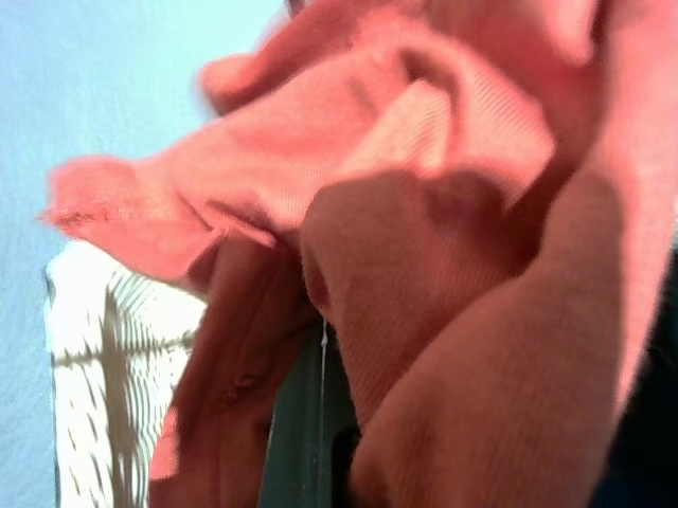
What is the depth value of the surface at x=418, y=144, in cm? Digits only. 9.6
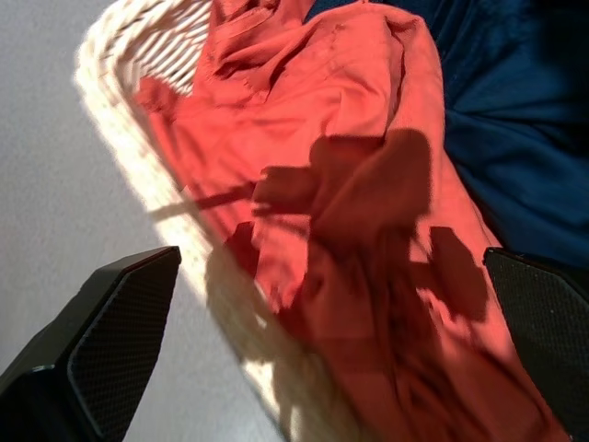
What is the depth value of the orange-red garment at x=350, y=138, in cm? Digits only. 15.5
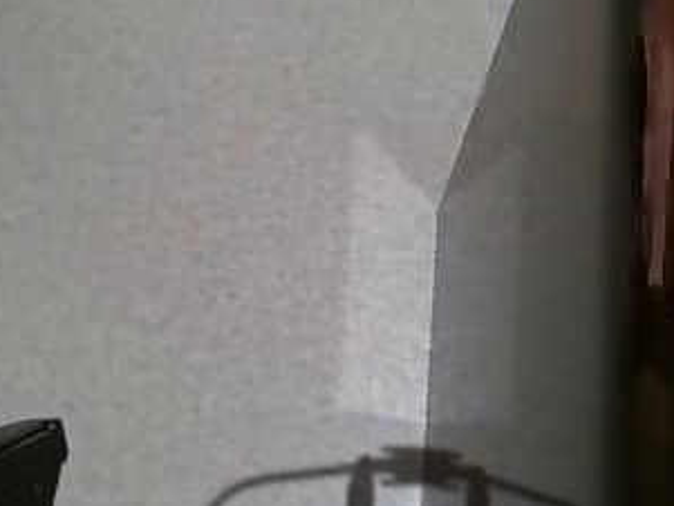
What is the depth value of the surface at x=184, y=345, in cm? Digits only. 57.7
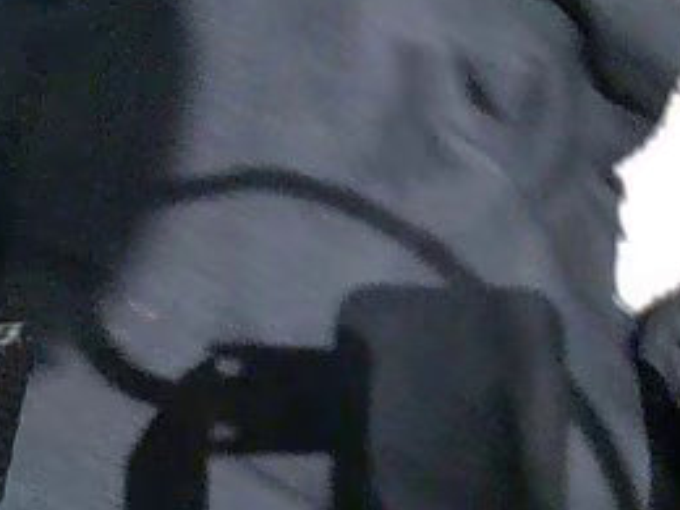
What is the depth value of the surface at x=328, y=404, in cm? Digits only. 22.0
